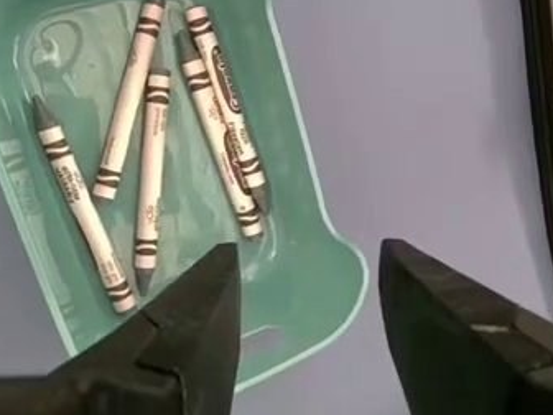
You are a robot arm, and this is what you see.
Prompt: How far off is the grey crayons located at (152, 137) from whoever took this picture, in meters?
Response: 0.214 m.

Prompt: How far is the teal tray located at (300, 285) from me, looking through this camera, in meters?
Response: 0.223 m.

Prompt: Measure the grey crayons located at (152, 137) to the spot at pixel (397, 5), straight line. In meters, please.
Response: 0.135 m.

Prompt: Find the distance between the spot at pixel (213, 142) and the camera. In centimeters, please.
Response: 22.4 cm.

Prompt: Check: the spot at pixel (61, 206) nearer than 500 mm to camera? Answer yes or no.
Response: Yes.

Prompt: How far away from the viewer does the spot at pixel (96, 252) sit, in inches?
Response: 8.2 in.

